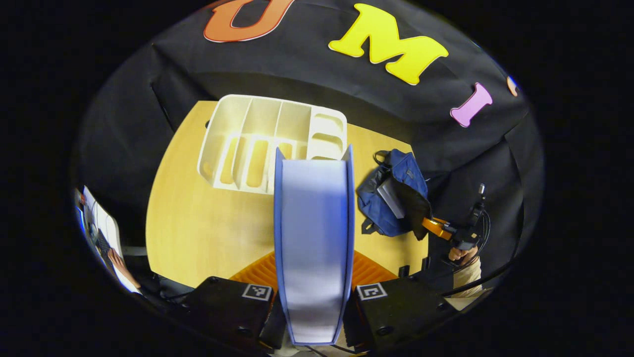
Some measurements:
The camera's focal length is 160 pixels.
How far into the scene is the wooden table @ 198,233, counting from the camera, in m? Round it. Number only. 0.32
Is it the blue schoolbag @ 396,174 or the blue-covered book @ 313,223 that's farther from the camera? blue schoolbag
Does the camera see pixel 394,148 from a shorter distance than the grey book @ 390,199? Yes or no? No
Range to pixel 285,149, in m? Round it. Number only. 0.49
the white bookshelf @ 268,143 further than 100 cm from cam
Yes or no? No
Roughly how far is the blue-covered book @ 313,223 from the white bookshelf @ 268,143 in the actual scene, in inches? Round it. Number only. 18
